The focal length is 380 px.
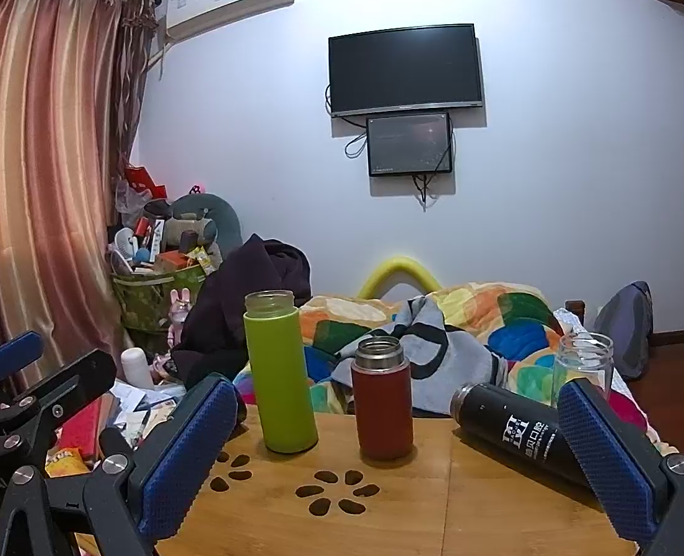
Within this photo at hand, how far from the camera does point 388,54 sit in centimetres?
162.2

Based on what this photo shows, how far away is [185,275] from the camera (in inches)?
69.26

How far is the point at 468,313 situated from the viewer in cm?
102.3

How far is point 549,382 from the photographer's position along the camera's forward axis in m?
0.594

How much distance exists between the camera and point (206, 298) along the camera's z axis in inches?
46.02

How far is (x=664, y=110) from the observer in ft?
4.299

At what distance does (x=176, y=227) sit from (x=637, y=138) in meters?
2.477

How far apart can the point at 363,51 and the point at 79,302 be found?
189.5 cm

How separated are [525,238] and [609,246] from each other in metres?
0.467

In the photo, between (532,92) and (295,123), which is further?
(295,123)

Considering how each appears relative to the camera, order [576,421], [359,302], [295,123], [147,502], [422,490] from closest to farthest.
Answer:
[147,502] → [576,421] → [422,490] → [359,302] → [295,123]

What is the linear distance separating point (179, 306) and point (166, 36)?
191.5 centimetres

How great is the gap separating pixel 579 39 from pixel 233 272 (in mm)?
1918

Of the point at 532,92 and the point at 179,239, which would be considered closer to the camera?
the point at 532,92

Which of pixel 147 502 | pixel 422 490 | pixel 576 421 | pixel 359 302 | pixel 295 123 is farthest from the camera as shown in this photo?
pixel 295 123

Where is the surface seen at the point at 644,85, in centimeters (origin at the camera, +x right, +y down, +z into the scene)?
(150.5, -100.5, 131.9)

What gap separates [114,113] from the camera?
1904mm

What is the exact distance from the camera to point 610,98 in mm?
1403

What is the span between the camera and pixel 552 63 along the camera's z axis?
1453mm

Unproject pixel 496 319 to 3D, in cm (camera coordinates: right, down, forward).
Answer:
(40.5, 11.1, 94.9)

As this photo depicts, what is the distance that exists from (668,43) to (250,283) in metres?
2.382

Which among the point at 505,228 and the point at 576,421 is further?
the point at 505,228

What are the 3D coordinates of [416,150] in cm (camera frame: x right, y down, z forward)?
(33.5, -59.5, 170.0)
